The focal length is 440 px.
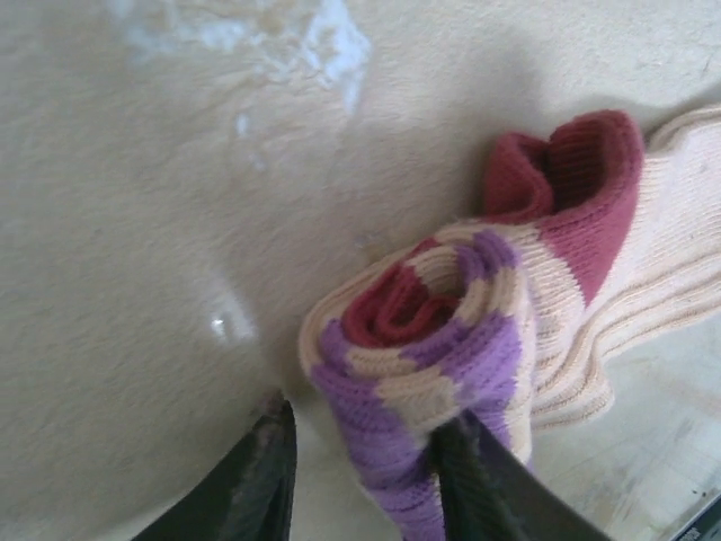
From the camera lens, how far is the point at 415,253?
87mm

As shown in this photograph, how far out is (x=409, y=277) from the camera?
0.277ft

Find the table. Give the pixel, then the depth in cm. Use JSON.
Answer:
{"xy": [136, 225], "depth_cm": 6.9}

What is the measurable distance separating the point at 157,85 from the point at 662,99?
149mm

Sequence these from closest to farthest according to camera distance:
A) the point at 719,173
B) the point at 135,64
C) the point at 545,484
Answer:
the point at 135,64
the point at 719,173
the point at 545,484

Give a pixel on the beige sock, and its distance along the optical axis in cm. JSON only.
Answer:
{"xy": [676, 249], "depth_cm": 15.3}

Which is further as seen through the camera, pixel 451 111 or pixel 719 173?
pixel 719 173

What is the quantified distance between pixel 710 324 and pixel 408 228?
8.74 inches

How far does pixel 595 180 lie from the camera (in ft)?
0.32

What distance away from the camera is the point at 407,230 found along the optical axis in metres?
0.10

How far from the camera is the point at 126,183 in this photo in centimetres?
6.6

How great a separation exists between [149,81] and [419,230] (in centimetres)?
6.1

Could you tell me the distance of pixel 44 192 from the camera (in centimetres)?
6.1

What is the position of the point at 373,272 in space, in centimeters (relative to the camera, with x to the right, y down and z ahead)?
(0.4, 0.1, 9.3)

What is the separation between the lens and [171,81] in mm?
65

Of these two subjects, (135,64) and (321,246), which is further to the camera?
(321,246)

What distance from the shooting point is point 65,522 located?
77 millimetres

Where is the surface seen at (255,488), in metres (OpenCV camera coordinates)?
(-0.015, 0.032, 0.064)
